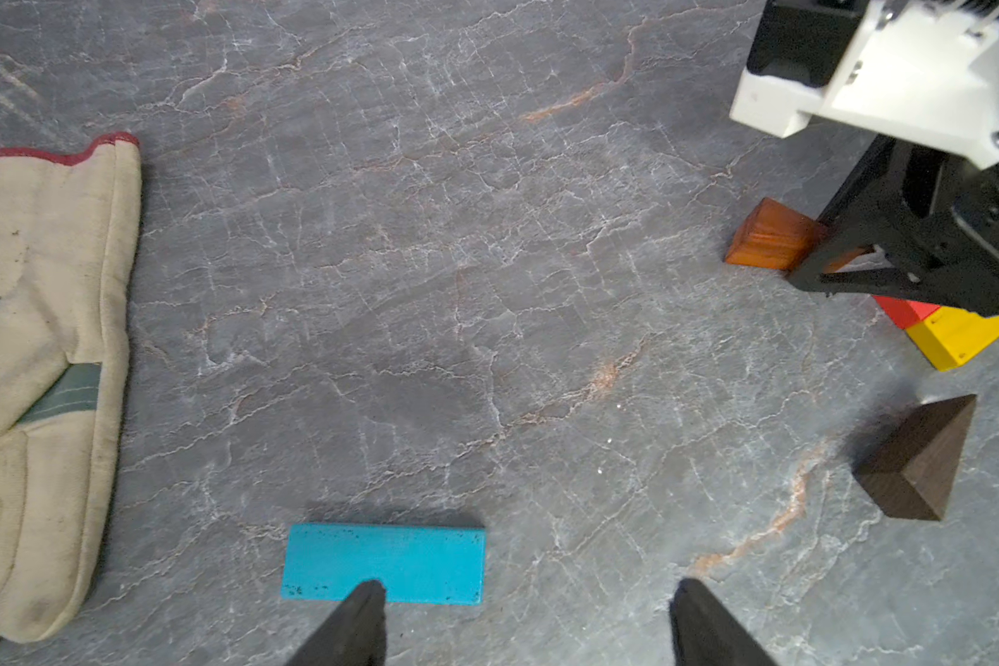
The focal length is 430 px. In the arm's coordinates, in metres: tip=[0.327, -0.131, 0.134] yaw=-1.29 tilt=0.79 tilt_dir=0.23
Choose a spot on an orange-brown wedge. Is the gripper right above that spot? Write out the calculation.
Orange-brown wedge: at (769, 235)
Where the gripper would land: (509, 554)
Gap right in the picture ≈ 0.139 m
Gap up in the picture ≈ 0.151 m
Picture right, in the arm's axes = (cos(yaw), sin(yaw)) = (cos(-1.29), sin(-1.29)) = (0.277, -0.961)
Picture up, in the arm's axes = (-sin(yaw), cos(yaw)) = (0.961, 0.277)
Move = gap right × picture right + gap up × picture up = 0.139 × (0.277, -0.961) + 0.151 × (0.961, 0.277) = (0.184, -0.092) m
Target = tip + move = (0.327, -0.131) + (0.184, -0.092) = (0.511, -0.223) m
Length of the move = √(0.184² + (-0.092)²) = 0.206 m
Lined up (within 0.02 m)? 0.206 ≥ 0.02, so no
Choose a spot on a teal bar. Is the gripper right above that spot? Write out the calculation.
Teal bar: at (385, 560)
Where the gripper would land: (509, 554)
Gap right in the picture ≈ -0.057 m
Gap up in the picture ≈ -0.001 m
Picture right, in the arm's axes = (cos(yaw), sin(yaw)) = (cos(-1.29), sin(-1.29)) = (0.277, -0.961)
Picture up, in the arm's axes = (-sin(yaw), cos(yaw)) = (0.961, 0.277)
Move = gap right × picture right + gap up × picture up = -0.057 × (0.277, -0.961) + (-0.001) × (0.961, 0.277) = (-0.017, 0.054) m
Target = tip + move = (0.327, -0.131) + (-0.017, 0.054) = (0.310, -0.077) m
Length of the move = √((-0.017)² + 0.054²) = 0.057 m
Lined up (within 0.02 m)? 0.057 ≥ 0.02, so no
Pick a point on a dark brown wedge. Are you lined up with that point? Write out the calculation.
Dark brown wedge: at (913, 458)
Where the gripper would land: (509, 554)
Gap right in the picture ≈ 0.188 m
Gap up in the picture ≈ 0.039 m
Picture right, in the arm's axes = (cos(yaw), sin(yaw)) = (cos(-1.29), sin(-1.29)) = (0.277, -0.961)
Picture up, in the arm's axes = (-sin(yaw), cos(yaw)) = (0.961, 0.277)
Move = gap right × picture right + gap up × picture up = 0.188 × (0.277, -0.961) + 0.039 × (0.961, 0.277) = (0.090, -0.170) m
Target = tip + move = (0.327, -0.131) + (0.090, -0.170) = (0.417, -0.301) m
Length of the move = √(0.090² + (-0.170)²) = 0.192 m
Lined up (within 0.02 m)? 0.192 ≥ 0.02, so no
